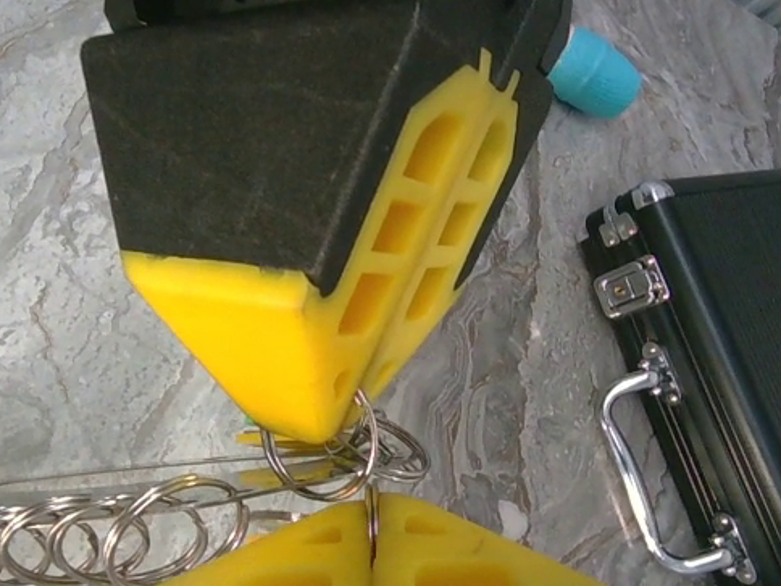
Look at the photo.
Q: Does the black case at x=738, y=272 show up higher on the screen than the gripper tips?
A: yes
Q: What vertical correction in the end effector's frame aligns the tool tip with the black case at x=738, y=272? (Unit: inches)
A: down: 2.6 inches
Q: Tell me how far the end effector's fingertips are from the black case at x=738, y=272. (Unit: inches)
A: approximately 13.1 inches
